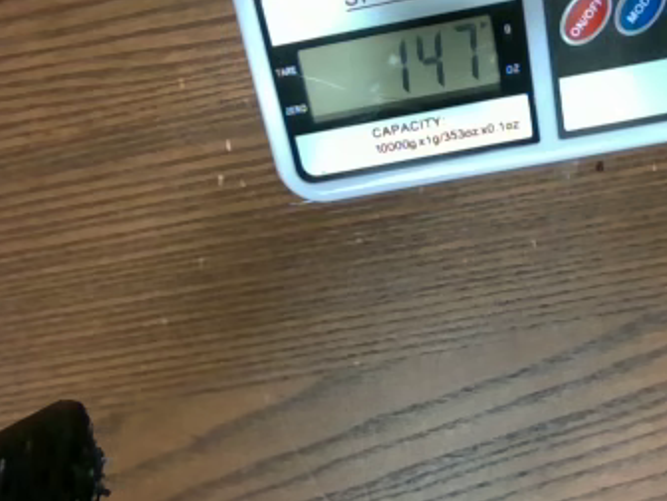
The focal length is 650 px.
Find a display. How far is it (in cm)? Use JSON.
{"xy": [421, 62], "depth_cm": 17.3}
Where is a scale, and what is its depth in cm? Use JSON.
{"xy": [519, 10], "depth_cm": 16.8}
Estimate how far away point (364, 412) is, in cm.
21.5
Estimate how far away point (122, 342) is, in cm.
21.0
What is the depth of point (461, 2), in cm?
16.7
